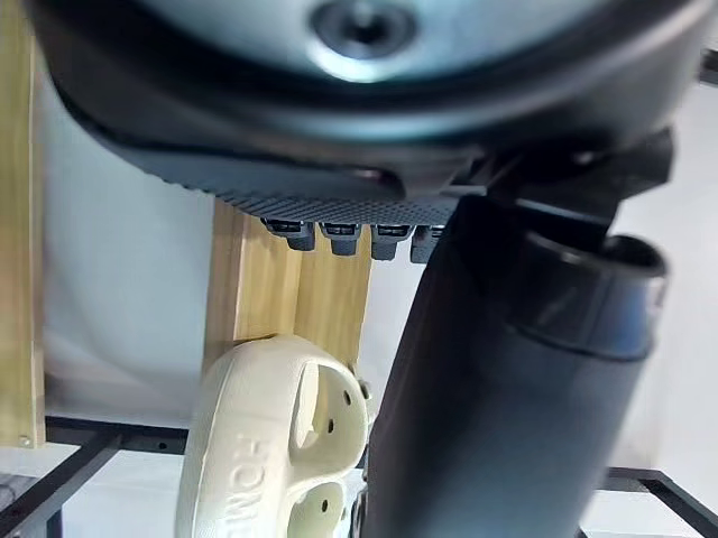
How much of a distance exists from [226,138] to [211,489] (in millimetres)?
141

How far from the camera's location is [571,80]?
0.133ft

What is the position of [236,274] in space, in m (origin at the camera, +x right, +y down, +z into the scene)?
(-0.071, -0.007, 0.171)

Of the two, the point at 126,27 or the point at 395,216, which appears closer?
the point at 126,27

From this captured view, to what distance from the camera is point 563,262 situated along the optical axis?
43mm

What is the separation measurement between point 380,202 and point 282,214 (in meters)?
0.04

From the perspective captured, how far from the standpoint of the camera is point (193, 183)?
6.5 centimetres

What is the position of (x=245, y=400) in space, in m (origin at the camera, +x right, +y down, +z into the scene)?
(-0.057, 0.050, 0.148)

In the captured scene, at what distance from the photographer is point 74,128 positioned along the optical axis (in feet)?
1.08

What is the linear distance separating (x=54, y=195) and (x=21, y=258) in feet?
0.24

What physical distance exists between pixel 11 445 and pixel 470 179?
58.1 cm

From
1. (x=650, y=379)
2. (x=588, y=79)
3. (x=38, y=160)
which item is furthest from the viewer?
(x=650, y=379)

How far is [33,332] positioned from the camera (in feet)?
1.21

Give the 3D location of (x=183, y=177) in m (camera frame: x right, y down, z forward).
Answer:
(-0.036, -0.021, 0.064)

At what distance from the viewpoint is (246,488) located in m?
0.14

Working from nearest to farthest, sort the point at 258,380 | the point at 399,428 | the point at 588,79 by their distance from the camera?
the point at 588,79 → the point at 399,428 → the point at 258,380

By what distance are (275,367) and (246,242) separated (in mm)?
65

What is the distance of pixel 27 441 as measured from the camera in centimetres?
37.9

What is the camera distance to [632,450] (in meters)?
0.50

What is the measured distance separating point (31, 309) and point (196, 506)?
0.38 m

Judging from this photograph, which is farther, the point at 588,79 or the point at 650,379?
the point at 650,379

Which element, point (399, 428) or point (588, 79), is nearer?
point (588, 79)

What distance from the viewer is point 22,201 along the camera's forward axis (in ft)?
1.09
